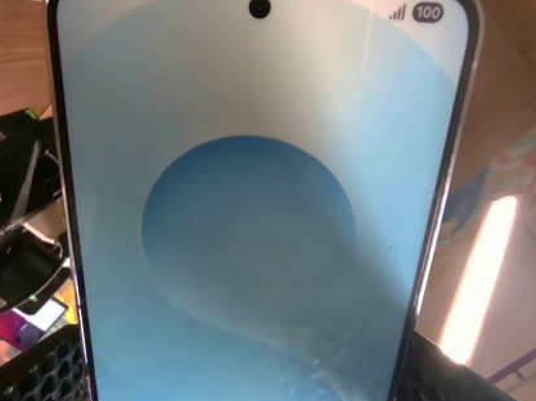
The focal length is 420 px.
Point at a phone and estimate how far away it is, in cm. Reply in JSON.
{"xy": [259, 89], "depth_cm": 7.0}
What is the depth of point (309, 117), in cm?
7.1
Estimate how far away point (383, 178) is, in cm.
7.4
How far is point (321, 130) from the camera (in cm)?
7.1
